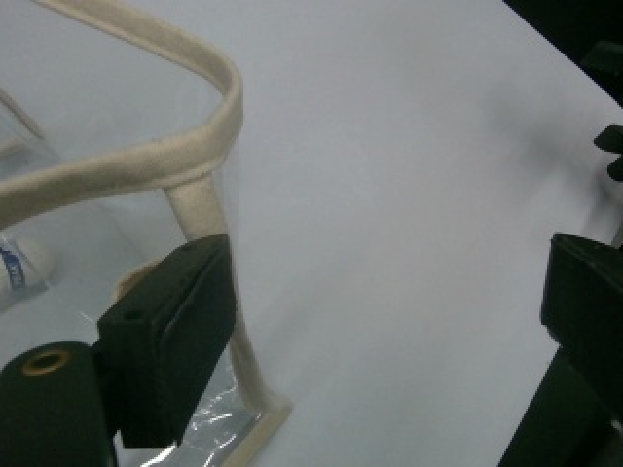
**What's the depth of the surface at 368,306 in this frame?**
About 31.2 cm.

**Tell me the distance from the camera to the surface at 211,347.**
About 8.2 cm.

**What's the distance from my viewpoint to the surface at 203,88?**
About 35.4 cm.

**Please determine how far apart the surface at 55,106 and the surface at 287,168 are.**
About 16.8 cm.

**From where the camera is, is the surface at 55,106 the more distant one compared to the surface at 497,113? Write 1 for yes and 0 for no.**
0

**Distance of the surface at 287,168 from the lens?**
About 34.4 cm.

